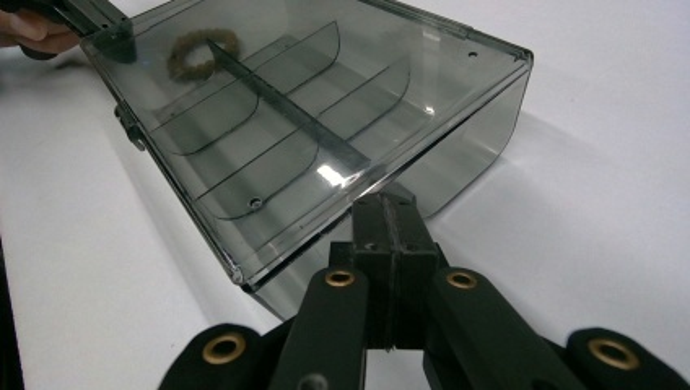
1. How far does the lid at x=311, y=122 lie from the point of view of this shot?
17.0 centimeters
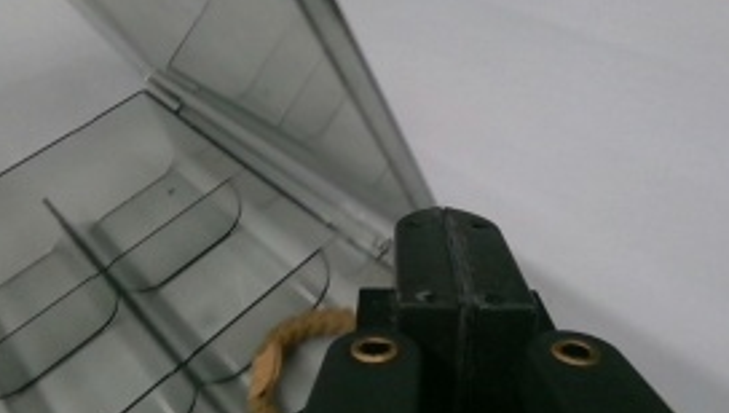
2. How far does the spot at x=499, y=379 lie from the point of view of this shot?
7.7 centimeters
